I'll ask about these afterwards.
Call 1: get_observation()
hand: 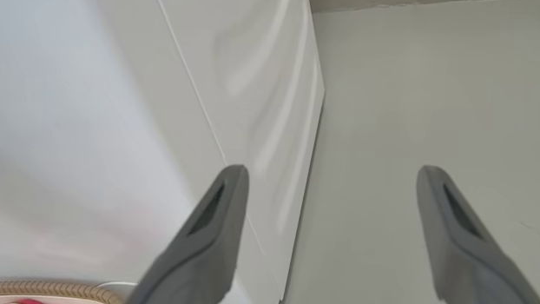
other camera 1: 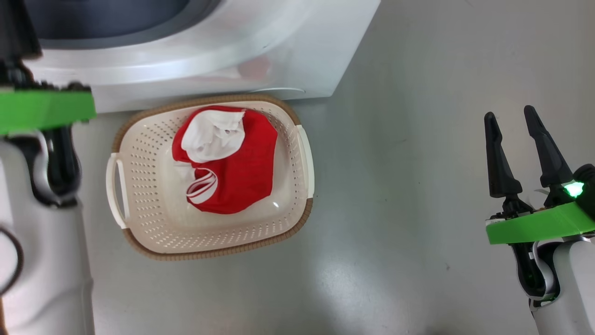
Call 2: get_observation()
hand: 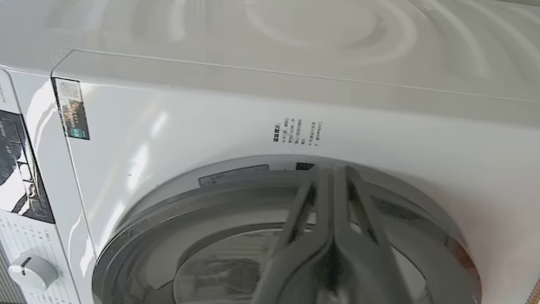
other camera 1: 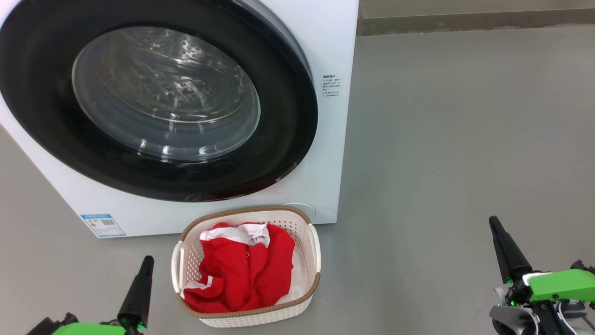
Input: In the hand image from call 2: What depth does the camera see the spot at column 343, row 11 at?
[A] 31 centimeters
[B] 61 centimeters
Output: [B]
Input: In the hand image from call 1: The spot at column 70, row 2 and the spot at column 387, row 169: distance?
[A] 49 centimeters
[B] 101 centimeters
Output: [A]
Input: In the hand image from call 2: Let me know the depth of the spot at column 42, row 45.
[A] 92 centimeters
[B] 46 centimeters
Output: [B]
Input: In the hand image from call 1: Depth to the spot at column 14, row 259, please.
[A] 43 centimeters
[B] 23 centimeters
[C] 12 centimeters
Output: [A]
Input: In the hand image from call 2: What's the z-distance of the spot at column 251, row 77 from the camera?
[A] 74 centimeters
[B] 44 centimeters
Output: [B]
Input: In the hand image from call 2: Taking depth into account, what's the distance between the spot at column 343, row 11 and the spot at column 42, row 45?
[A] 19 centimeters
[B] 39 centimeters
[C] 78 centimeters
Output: [B]
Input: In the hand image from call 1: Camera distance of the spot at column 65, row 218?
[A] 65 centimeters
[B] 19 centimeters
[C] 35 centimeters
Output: [C]
